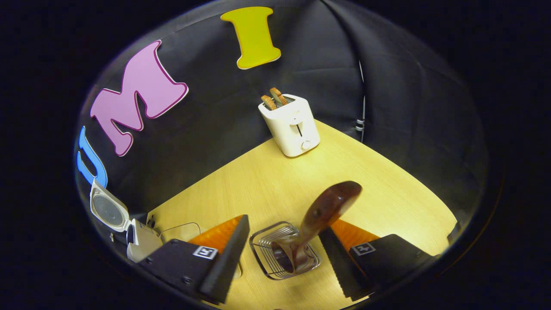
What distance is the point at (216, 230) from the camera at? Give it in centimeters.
That's 10.2 cm.
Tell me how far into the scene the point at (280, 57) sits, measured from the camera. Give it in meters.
Around 0.366 m.
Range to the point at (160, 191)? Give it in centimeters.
Roughly 45.5 cm from the viewpoint.
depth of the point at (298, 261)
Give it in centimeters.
The depth is 12.2 cm.
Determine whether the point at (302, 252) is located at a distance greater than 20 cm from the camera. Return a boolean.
false
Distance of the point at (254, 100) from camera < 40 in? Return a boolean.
true
